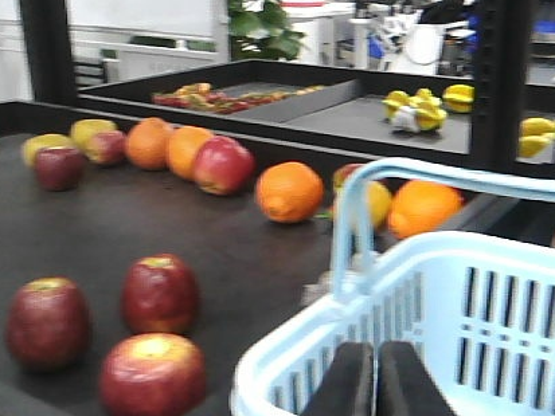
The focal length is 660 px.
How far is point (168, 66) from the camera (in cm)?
220.8
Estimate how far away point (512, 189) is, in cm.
35.9
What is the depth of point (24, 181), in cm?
115.1
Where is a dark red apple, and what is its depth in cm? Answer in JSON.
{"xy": [59, 165], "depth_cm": 108.5}
